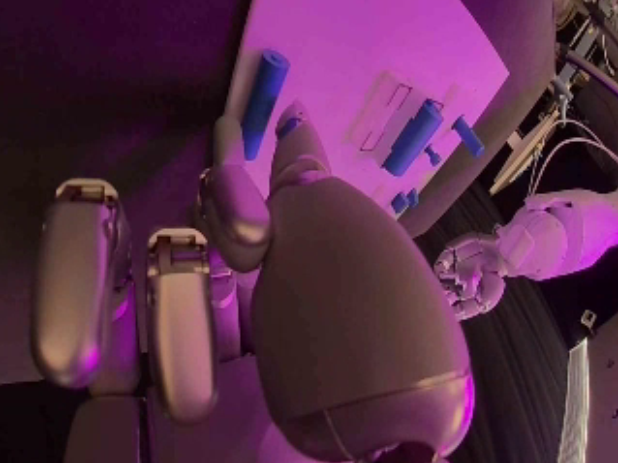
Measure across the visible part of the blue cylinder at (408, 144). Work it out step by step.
Actual size: about 6.0 cm
Edge pixels: (389, 172), (435, 107)
Size in the image = sqrt((435 - 389)^2 + (172 - 107)^2) = 80 px
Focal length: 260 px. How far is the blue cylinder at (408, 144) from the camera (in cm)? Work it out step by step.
Distance = focal length * actual size / size in the image = 260 * 6.0 / 80 = 19.5 cm
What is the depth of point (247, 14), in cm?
10.5
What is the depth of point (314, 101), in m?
0.156
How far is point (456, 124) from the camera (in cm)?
26.6
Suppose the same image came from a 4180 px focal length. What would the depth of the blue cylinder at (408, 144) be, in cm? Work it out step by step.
Distance = focal length * actual size / size in the image = 4180 * 6.0 / 80 = 313.5 cm
